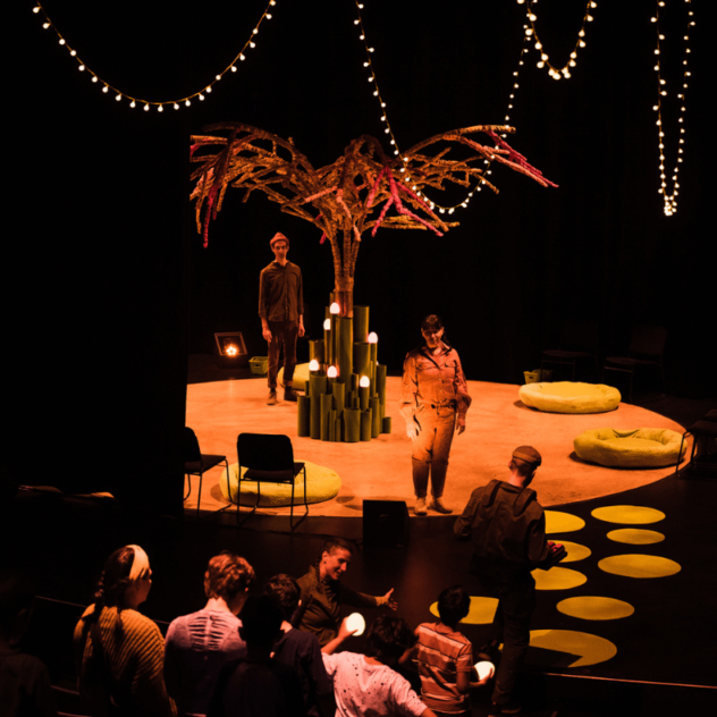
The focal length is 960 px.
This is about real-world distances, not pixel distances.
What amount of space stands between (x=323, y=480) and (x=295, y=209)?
2729 mm

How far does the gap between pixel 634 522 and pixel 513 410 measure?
12.8 feet

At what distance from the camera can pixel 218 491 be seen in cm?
741

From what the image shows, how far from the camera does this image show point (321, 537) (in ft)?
20.8

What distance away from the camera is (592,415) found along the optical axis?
33.8 feet

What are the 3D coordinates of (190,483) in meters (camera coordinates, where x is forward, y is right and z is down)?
(7.36, -1.30, 0.96)

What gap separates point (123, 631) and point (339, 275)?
615 cm

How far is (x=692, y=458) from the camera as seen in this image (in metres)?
8.19

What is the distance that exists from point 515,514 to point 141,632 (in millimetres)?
1800

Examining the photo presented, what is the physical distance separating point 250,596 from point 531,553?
174 centimetres

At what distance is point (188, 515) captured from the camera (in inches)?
268

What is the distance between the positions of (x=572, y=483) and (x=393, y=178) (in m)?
2.84

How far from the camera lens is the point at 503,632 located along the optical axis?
436 centimetres

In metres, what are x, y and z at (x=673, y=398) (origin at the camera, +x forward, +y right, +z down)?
(11.15, 3.64, 0.47)

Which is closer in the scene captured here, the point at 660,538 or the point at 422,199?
the point at 660,538

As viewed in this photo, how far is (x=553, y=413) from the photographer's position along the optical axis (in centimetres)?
1044

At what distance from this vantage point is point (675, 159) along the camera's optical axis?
10887 mm

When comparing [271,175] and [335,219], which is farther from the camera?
[271,175]

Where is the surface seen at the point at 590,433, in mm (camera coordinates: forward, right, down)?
(8381, 2020, 657)

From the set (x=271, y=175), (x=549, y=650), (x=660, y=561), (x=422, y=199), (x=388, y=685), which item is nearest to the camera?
(x=388, y=685)

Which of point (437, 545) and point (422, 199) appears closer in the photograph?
point (437, 545)

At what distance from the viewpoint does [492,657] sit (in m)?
4.25

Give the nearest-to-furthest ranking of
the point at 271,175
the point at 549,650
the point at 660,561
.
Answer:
the point at 549,650, the point at 660,561, the point at 271,175
